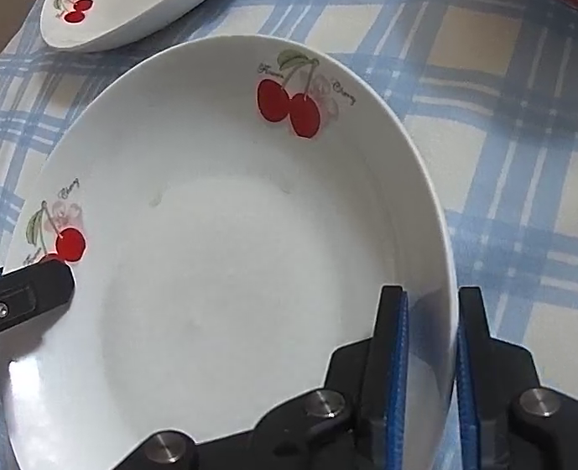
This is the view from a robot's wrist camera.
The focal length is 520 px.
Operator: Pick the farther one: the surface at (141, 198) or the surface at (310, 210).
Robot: the surface at (141, 198)
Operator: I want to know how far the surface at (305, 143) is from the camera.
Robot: 0.162 meters
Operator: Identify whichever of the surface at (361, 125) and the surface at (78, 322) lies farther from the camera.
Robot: the surface at (78, 322)
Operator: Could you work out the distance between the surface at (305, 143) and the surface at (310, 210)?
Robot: 0.021 meters
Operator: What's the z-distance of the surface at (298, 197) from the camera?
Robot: 0.165 meters
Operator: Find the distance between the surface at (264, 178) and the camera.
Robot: 0.173 meters
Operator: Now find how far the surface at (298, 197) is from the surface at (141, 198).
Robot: 0.071 meters
